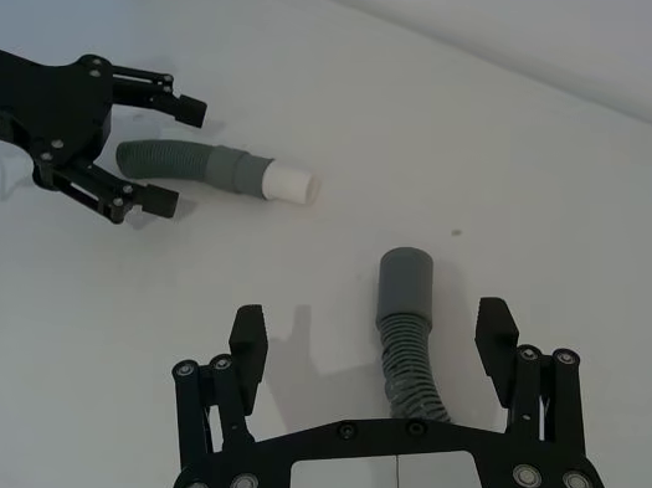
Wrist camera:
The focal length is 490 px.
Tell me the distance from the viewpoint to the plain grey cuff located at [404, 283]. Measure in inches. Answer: The camera is 8.5 inches from the plain grey cuff located at [404, 283].
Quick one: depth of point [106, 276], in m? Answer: Roughly 0.278 meters from the viewpoint.
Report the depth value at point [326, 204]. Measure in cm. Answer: That's 28.5 centimeters.
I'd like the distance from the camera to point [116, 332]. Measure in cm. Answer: Roughly 25.6 centimeters.
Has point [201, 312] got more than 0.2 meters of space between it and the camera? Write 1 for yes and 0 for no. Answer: 1
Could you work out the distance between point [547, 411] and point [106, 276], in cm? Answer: Roughly 23.7 centimeters.
